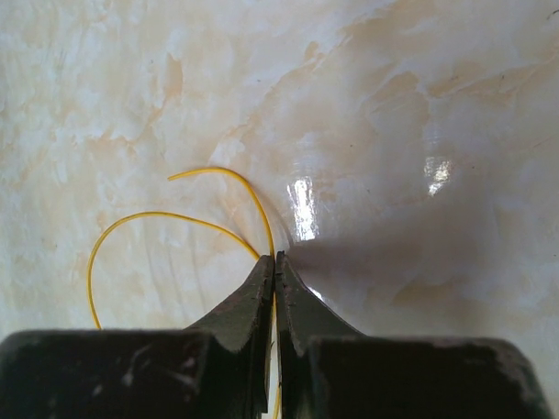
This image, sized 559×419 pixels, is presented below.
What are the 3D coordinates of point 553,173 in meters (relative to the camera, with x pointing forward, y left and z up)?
(0.096, -0.075, 0.010)

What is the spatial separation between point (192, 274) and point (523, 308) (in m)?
0.14

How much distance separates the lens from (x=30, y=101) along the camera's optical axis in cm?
26.9

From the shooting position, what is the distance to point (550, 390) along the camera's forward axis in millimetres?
103

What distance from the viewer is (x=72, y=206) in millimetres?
254

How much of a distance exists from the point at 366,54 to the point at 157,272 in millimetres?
159

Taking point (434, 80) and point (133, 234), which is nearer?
point (434, 80)

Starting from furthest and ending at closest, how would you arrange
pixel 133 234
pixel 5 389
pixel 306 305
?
1. pixel 133 234
2. pixel 306 305
3. pixel 5 389

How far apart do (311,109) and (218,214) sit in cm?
6.8

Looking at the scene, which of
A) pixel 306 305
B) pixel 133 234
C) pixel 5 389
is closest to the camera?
pixel 5 389

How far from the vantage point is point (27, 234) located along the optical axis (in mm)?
306

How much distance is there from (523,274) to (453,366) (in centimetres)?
9.1

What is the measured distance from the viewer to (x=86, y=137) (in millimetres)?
231

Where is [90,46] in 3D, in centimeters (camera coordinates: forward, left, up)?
(21.5, 11.3, 9.7)

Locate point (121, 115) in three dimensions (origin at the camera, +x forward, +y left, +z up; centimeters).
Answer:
(20.6, 9.0, 5.3)

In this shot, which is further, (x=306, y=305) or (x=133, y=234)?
(x=133, y=234)

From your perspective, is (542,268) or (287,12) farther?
(287,12)

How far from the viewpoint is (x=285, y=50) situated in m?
0.14

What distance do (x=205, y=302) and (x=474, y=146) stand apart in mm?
142

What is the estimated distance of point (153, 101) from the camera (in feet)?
0.62

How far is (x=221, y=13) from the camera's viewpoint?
0.15 meters

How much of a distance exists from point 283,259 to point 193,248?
69mm

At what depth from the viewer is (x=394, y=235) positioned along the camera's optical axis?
0.408ft
